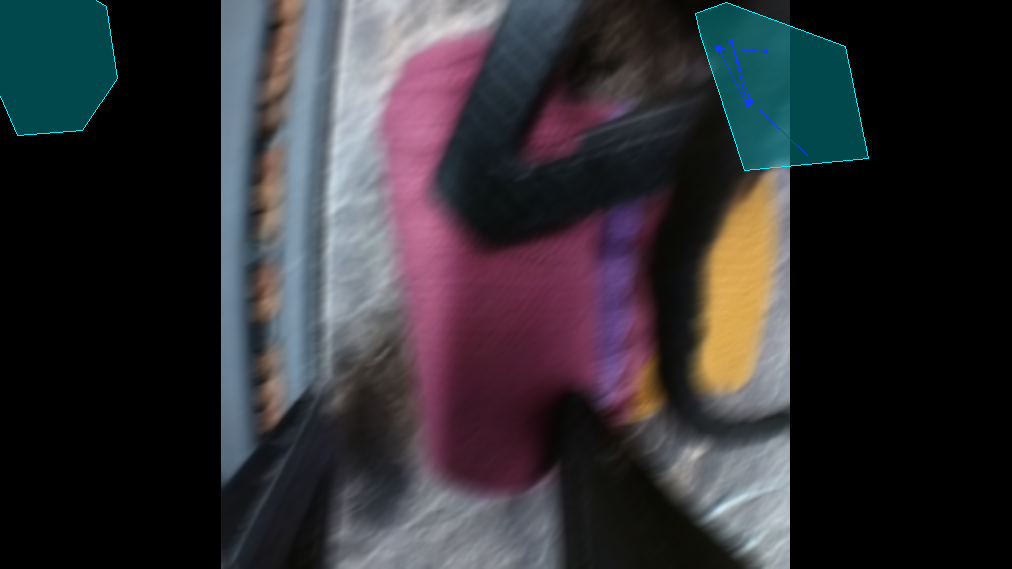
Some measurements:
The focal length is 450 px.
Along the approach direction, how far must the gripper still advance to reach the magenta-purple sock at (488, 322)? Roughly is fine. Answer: About 1 centimetre.
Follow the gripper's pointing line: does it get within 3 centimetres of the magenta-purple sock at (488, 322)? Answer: Yes.
